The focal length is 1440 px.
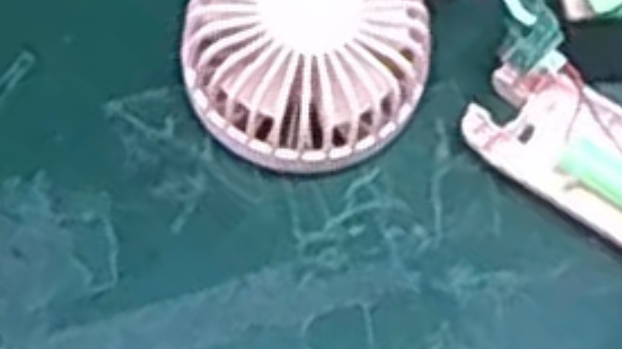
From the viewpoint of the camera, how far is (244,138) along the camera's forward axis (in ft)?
1.657

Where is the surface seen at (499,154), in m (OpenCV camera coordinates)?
(0.068, -0.007, 0.524)

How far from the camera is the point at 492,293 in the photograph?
0.507 m

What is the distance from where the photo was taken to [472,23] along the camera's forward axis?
0.553 meters

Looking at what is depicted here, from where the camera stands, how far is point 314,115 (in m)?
0.497

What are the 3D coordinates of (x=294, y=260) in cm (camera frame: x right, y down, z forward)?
(-0.6, 3.0, 50.8)

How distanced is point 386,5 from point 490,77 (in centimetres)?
5.5

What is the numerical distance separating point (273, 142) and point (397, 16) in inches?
2.53

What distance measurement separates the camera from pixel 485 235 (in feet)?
1.693

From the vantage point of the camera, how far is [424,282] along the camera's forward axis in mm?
507

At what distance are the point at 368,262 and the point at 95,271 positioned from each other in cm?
9.6

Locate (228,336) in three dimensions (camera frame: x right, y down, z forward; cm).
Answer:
(-2.8, 5.6, 49.3)

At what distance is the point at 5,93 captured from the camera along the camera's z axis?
20.95 inches

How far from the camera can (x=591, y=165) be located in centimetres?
52.1

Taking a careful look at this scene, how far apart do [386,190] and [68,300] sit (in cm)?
12.0

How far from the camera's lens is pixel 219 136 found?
0.507m

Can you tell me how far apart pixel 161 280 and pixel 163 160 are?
4.6 cm

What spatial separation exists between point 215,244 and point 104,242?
0.129ft

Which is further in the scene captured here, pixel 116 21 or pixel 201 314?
pixel 116 21
